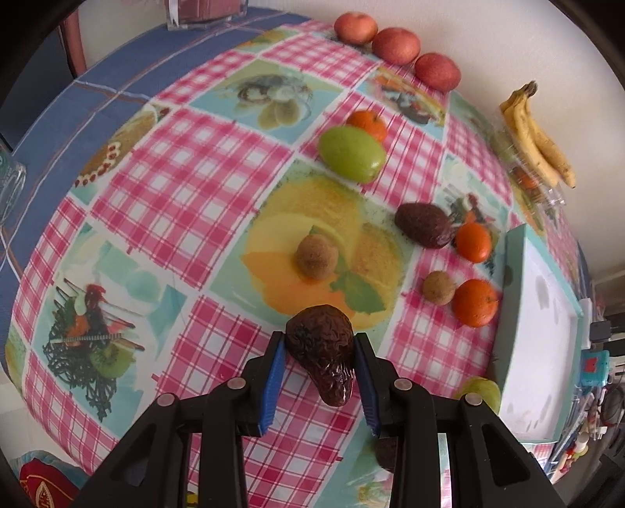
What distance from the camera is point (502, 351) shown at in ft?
0.523

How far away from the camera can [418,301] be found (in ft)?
0.546

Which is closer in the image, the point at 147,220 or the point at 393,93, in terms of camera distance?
the point at 147,220

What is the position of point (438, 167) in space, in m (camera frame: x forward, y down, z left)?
(0.207, -0.111, -0.126)

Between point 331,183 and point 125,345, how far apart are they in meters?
0.181

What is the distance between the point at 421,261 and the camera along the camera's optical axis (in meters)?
0.175

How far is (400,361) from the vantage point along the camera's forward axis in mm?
152

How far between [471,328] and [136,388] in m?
0.259

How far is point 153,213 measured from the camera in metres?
0.132

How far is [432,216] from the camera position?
0.155 metres

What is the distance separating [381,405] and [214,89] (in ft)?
0.891

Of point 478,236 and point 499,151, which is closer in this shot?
point 478,236

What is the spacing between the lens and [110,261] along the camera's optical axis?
11.7 centimetres

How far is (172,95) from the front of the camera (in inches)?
6.06

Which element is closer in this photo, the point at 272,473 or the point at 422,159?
the point at 272,473

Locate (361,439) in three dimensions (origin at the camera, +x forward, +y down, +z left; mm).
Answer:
(132, 110, -30)

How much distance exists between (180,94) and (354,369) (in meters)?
0.275

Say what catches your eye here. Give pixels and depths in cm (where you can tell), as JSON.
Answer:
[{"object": "mango", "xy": [479, 389]}, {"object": "dark wrinkled avocado", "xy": [320, 347], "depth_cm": 10.4}]
